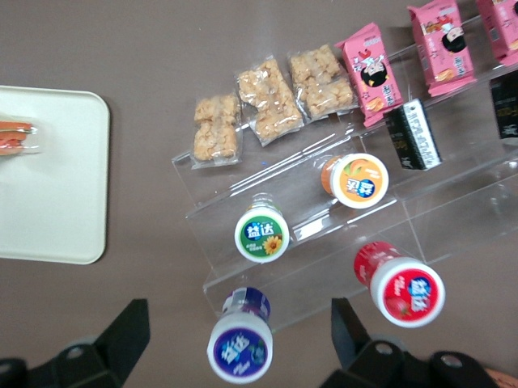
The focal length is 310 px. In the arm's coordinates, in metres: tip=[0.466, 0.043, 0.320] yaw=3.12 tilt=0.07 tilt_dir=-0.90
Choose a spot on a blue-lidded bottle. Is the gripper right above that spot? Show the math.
Blue-lidded bottle: pixel (240, 347)
Spot straight below the gripper: (261, 236)
Error right in the picture ≈ -0.014 m
Error up in the picture ≈ -0.078 m
Picture right, in the arm's axes = (cos(yaw), sin(yaw)) = (cos(3.12), sin(3.12)) = (-1.000, 0.022)
Picture up, in the arm's axes = (-sin(yaw), cos(yaw)) = (-0.022, -1.000)
Move = error right × picture right + error up × picture up = -0.014 × (-1.000, 0.022) + (-0.078) × (-0.022, -1.000) = (0.016, 0.078) m
Target = tip + move = (0.466, 0.043) + (0.016, 0.078) = (0.482, 0.121) m
Length of the move = √(0.016² + 0.078²) = 0.080 m
Lined up (within 0.02 m)? 0.080 ≥ 0.02, so no
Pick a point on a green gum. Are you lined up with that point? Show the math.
Green gum: pixel (261, 234)
Spot straight below the gripper: (261, 236)
Error right in the picture ≈ 0.000 m
Error up in the picture ≈ 0.002 m
Picture right, in the arm's axes = (cos(yaw), sin(yaw)) = (cos(3.12), sin(3.12)) = (-1.000, 0.022)
Picture up, in the arm's axes = (-sin(yaw), cos(yaw)) = (-0.022, -1.000)
Move = error right × picture right + error up × picture up = 0.000 × (-1.000, 0.022) + 0.002 × (-0.022, -1.000) = (0.000, -0.002) m
Target = tip + move = (0.466, 0.043) + (0.000, -0.002) = (0.466, 0.041) m
Length of the move = √(0.000² + (-0.002)²) = 0.002 m
Lined up (within 0.02 m)? 0.002 < 0.02, so yes
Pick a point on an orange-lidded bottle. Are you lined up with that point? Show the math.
Orange-lidded bottle: pixel (358, 180)
Spot straight below the gripper: (261, 236)
Error right in the picture ≈ 0.096 m
Error up in the picture ≈ 0.055 m
Picture right, in the arm's axes = (cos(yaw), sin(yaw)) = (cos(3.12), sin(3.12)) = (-1.000, 0.022)
Picture up, in the arm's axes = (-sin(yaw), cos(yaw)) = (-0.022, -1.000)
Move = error right × picture right + error up × picture up = 0.096 × (-1.000, 0.022) + 0.055 × (-0.022, -1.000) = (-0.097, -0.053) m
Target = tip + move = (0.466, 0.043) + (-0.097, -0.053) = (0.369, -0.010) m
Length of the move = √((-0.097)² + (-0.053)²) = 0.111 m
Lined up (within 0.02 m)? 0.111 ≥ 0.02, so no
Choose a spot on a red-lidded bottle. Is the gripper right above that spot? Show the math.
Red-lidded bottle: pixel (405, 289)
Spot straight below the gripper: (261, 236)
Error right in the picture ≈ 0.119 m
Error up in the picture ≈ -0.031 m
Picture right, in the arm's axes = (cos(yaw), sin(yaw)) = (cos(3.12), sin(3.12)) = (-1.000, 0.022)
Picture up, in the arm's axes = (-sin(yaw), cos(yaw)) = (-0.022, -1.000)
Move = error right × picture right + error up × picture up = 0.119 × (-1.000, 0.022) + (-0.031) × (-0.022, -1.000) = (-0.118, 0.034) m
Target = tip + move = (0.466, 0.043) + (-0.118, 0.034) = (0.348, 0.077) m
Length of the move = √((-0.118)² + 0.034²) = 0.123 m
Lined up (within 0.02 m)? 0.123 ≥ 0.02, so no
